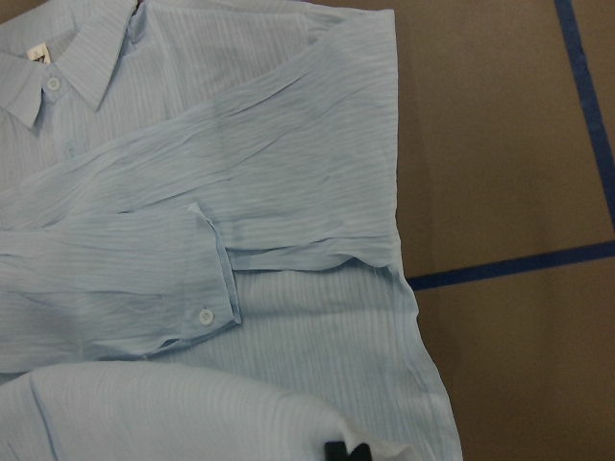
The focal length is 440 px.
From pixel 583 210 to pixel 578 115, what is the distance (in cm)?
6.3

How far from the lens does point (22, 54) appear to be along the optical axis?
1.409 feet

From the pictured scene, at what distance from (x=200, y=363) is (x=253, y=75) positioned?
237mm

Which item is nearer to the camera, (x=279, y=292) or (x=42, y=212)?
(x=279, y=292)

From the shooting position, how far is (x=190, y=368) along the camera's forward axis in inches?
9.14

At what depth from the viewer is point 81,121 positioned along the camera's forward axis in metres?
0.406

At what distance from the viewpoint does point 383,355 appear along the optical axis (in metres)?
0.315

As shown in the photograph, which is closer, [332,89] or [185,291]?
[332,89]

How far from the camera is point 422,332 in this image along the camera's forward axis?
312 mm

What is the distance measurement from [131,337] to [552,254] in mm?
326

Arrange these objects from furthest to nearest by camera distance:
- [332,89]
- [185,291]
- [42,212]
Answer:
[42,212], [185,291], [332,89]

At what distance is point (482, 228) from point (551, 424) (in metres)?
0.134

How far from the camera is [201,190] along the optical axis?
0.365 meters

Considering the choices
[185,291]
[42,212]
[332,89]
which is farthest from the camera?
[42,212]

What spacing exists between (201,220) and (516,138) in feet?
0.794

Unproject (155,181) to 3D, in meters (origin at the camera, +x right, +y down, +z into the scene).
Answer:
(-0.131, -0.040, 0.379)

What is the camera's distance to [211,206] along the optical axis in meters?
0.362

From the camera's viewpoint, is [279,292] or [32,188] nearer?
[279,292]

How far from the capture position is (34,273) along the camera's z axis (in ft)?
1.312

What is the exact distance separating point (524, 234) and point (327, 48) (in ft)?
0.638

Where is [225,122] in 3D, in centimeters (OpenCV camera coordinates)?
(-6.8, -8.7, 36.4)

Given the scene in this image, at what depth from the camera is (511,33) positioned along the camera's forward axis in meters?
0.307

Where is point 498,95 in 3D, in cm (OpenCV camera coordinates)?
(13.1, -9.2, 30.7)
